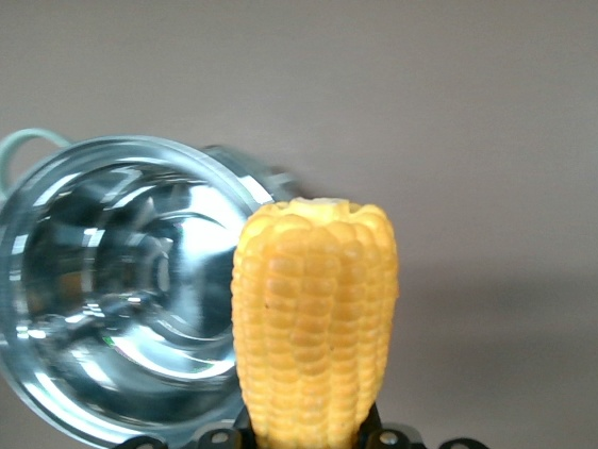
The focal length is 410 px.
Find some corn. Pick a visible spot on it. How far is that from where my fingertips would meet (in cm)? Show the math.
Where the fingertips would meet: pixel (316, 406), depth ≈ 16.4 cm
Corn: pixel (315, 279), depth ≈ 10.8 cm
Ahead = object depth - fingertip depth = 10.8 - 16.4 = -5.6 cm
Right of the fingertips ≈ 0.4 cm
Down from the fingertips ≈ -5.4 cm
Distance = √(ahead² + right² + down²) = √((-5.6)² + 0.4² + (-5.4)²) = 7.8 cm
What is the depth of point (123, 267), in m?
0.351
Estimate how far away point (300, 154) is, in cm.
41.0
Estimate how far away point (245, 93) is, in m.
0.408
